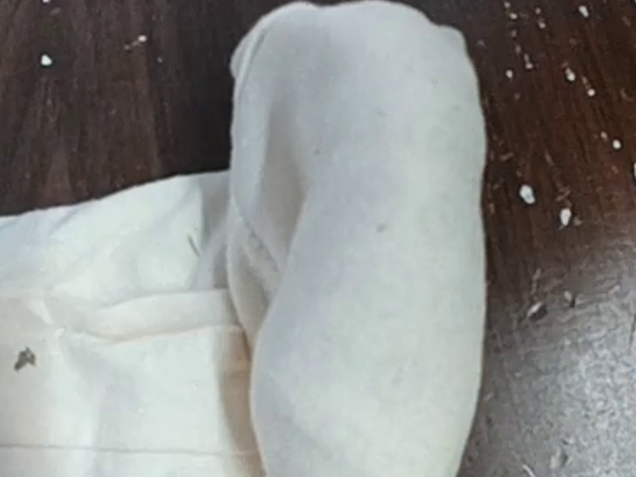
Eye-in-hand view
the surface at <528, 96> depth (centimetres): 13.1
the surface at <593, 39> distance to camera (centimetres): 13.6
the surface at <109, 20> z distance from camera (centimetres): 13.8
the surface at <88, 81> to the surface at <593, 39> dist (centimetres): 12.9
